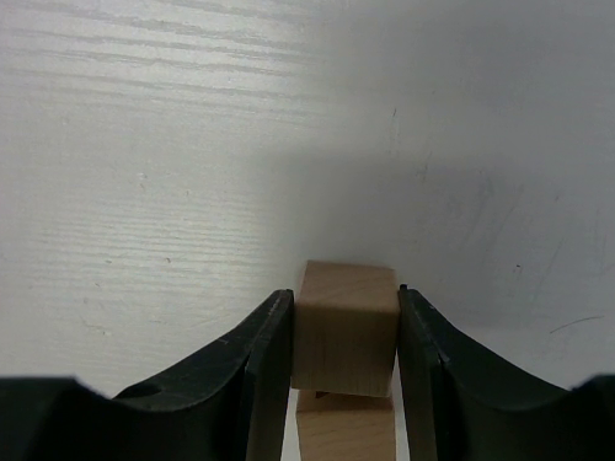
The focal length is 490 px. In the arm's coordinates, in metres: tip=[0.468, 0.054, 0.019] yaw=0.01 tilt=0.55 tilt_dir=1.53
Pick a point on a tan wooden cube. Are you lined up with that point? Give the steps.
Tan wooden cube: pixel (346, 326)
Spot straight below the gripper: (343, 299)
Offset right in the picture ~ 0.000 m
Offset up in the picture ~ 0.001 m
Picture right, in the arm's axes = (cos(yaw), sin(yaw)) = (cos(0.01), sin(0.01)) = (1.000, 0.010)
Picture up, in the arm's axes = (-sin(yaw), cos(yaw)) = (-0.010, 1.000)
Move = offset right * picture right + offset up * picture up = 0.000 * (1.000, 0.010) + 0.001 * (-0.010, 1.000) = (0.000, 0.001) m
Goal = tip + move = (0.468, 0.054) + (0.000, 0.001) = (0.468, 0.055) m
Length of the move = sqrt(0.000**2 + 0.001**2) = 0.001 m
Lined up (within 0.02 m)? 0.001 < 0.02, so yes
